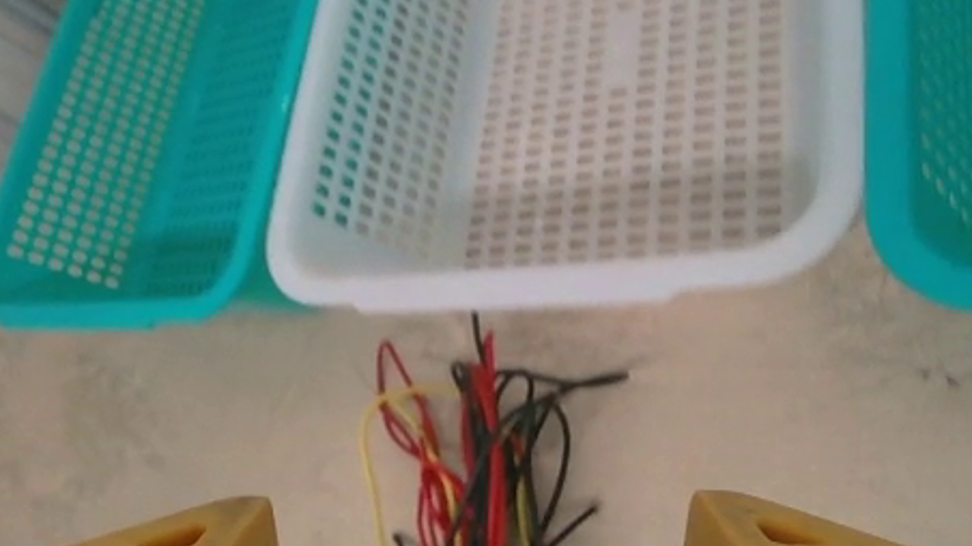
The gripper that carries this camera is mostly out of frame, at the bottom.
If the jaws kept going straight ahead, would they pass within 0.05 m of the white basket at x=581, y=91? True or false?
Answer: false
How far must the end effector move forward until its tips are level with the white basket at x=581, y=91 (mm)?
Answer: Counting only the direction the gripper points, the white basket at x=581, y=91 is ahead of the jaw tips by 386 mm.
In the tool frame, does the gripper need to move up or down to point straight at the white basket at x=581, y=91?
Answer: In the tool frame, the vertical direction toward the white basket at x=581, y=91 is down.
